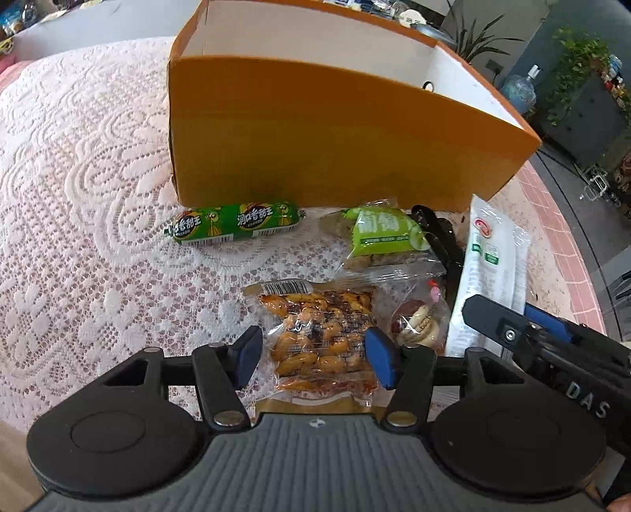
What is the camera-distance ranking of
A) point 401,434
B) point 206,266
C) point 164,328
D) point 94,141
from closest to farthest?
point 401,434 < point 164,328 < point 206,266 < point 94,141

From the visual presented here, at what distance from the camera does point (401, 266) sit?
17.3cm

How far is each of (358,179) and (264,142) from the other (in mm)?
75

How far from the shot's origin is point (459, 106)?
149mm

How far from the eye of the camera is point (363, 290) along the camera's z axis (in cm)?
16.6

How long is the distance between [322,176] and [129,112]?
0.717 feet

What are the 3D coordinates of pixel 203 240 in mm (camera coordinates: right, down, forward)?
(-69, -14, 171)

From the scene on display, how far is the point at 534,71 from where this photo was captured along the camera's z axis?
139.0 cm

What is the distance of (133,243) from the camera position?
0.169 metres

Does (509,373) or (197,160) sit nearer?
(509,373)

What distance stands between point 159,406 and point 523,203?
44.9 centimetres

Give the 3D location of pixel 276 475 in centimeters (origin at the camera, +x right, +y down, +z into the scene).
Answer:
(-0.7, 3.9, 4.3)

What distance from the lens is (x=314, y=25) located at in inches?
9.70

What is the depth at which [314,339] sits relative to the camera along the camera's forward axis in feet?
0.456

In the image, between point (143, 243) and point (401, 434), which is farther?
point (143, 243)

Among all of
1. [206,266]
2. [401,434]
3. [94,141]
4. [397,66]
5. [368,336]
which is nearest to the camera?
[401,434]

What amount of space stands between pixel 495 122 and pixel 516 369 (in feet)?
0.566

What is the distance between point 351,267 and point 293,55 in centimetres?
26.8

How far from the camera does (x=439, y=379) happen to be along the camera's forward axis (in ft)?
0.291

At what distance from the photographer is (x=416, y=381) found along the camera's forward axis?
0.077 meters

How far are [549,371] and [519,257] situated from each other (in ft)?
0.340

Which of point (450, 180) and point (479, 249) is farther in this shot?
point (450, 180)

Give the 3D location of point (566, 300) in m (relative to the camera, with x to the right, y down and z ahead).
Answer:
(0.320, 0.048, 0.273)
